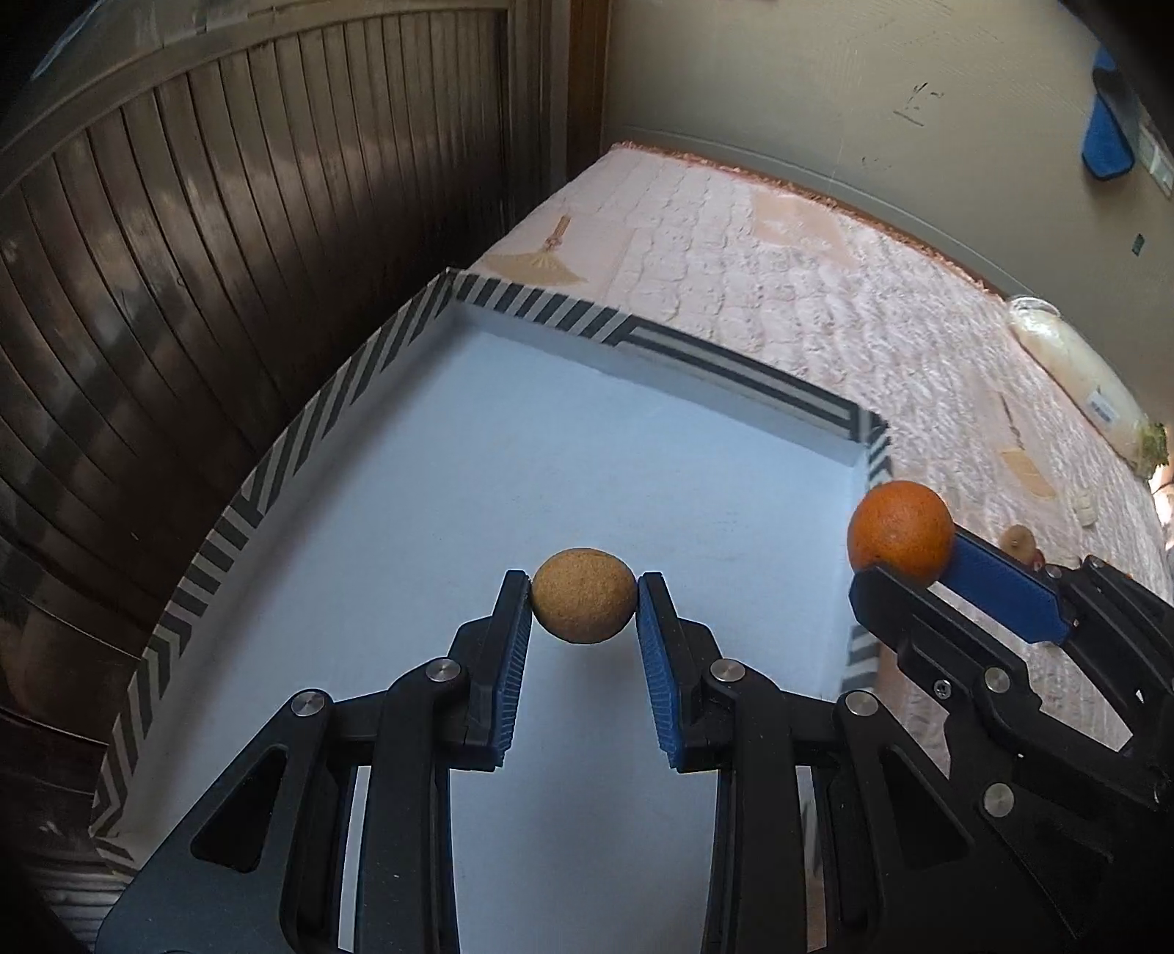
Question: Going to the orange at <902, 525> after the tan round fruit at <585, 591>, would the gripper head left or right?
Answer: Right.

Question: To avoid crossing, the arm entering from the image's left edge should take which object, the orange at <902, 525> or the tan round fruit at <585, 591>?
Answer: The tan round fruit.

